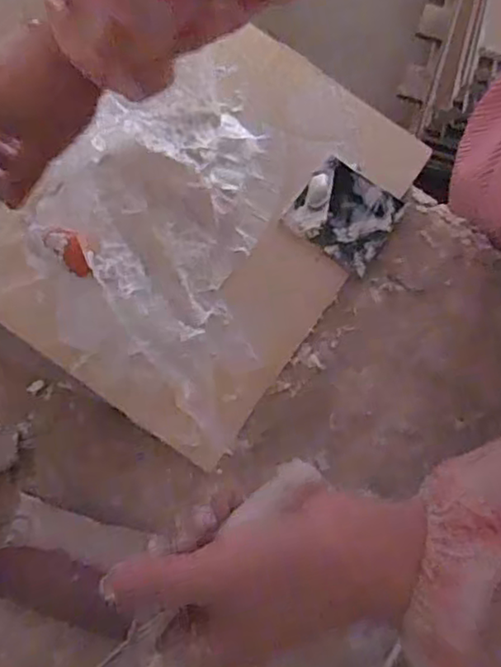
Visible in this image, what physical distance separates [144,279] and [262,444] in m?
0.163

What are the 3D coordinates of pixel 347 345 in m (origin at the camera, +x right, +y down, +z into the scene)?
(0.083, 0.007, 0.549)

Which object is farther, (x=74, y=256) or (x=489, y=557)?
(x=74, y=256)

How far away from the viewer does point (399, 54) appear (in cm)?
126.6

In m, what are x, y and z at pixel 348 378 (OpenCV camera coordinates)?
(0.083, 0.033, 0.546)

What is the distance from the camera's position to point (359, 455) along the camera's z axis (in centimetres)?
53.7

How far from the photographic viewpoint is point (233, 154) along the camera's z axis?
546 mm

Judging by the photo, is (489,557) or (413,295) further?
(413,295)

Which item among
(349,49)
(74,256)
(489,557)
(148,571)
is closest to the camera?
(489,557)

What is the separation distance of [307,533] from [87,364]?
0.269m

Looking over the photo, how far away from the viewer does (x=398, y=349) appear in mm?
545

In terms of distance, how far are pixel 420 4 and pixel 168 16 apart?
1045 mm

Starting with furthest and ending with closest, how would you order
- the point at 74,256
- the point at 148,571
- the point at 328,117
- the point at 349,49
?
the point at 349,49 > the point at 328,117 > the point at 74,256 > the point at 148,571

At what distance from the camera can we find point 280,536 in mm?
332

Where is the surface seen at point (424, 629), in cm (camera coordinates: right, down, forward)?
(7.8, 12.7, 30.3)

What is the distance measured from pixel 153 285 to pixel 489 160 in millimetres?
313

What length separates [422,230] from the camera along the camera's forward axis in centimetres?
55.7

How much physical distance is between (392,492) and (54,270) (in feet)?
1.045

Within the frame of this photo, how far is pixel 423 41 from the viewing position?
1249 millimetres

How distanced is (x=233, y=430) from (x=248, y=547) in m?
0.214

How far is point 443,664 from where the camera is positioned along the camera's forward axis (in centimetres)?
30.3

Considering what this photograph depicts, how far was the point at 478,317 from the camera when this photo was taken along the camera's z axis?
0.545 meters
